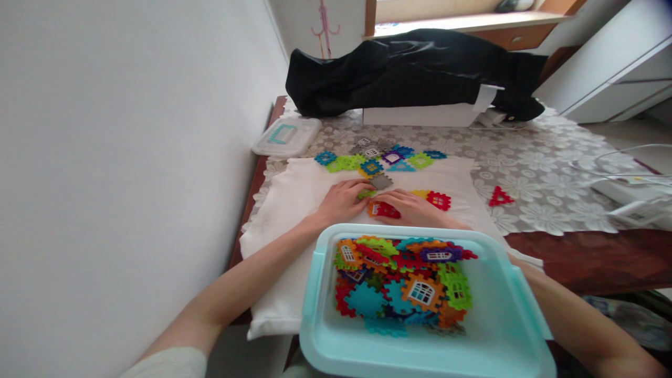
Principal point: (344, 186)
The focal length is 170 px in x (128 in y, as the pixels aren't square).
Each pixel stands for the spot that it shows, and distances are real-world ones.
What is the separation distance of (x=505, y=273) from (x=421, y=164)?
32.5cm

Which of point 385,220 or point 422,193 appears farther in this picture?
point 422,193

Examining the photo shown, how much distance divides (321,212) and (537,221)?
1.491ft

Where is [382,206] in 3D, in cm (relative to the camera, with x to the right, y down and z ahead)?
(8.7, 6.2, 38.0)

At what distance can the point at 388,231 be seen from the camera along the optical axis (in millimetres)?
232

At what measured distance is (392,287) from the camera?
25.2 centimetres

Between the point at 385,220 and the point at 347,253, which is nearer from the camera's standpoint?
the point at 347,253

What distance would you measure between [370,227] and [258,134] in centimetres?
58.5

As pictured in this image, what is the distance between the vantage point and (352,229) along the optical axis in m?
0.23

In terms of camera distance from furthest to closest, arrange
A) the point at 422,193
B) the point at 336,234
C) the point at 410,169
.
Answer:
the point at 410,169, the point at 422,193, the point at 336,234

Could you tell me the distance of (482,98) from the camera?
16.14 inches

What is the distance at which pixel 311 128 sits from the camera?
0.58 m

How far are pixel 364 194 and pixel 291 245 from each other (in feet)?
0.69

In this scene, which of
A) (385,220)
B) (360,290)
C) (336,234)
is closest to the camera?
(336,234)

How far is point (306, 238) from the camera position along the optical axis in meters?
0.30

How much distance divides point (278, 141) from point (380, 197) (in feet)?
1.38

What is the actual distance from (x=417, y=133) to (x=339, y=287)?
22.77 inches

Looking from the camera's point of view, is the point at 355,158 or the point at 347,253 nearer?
the point at 347,253

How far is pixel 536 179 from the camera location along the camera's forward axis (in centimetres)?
41.3

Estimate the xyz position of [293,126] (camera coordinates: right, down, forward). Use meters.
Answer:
(-0.183, -0.279, 0.593)

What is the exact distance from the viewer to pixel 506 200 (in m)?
0.38

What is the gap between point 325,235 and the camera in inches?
9.11

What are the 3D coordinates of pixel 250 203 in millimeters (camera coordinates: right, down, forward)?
(-241, 59, 424)
